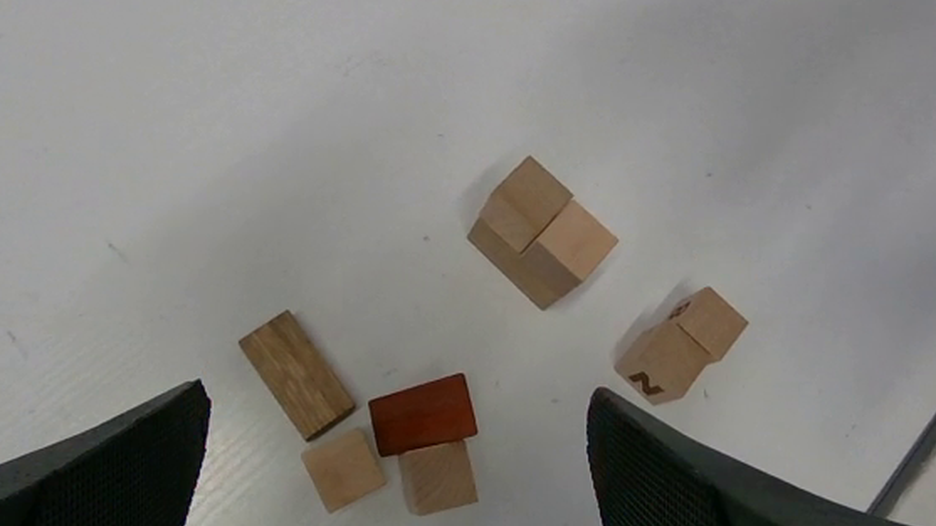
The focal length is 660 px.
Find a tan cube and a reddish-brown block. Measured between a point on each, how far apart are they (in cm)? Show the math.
Tan cube: at (345, 469), depth ≈ 29.9 cm
Reddish-brown block: at (431, 414), depth ≈ 31.4 cm
Offset in the image plane ≈ 4.6 cm
Depth offset = 31.4 - 29.9 = 1.5 cm
Distance = √(offset in the image plane² + depth offset²) = √(4.6² + 1.5²) = 4.8 cm
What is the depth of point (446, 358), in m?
0.35
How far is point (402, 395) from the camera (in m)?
0.32
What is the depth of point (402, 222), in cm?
36.4
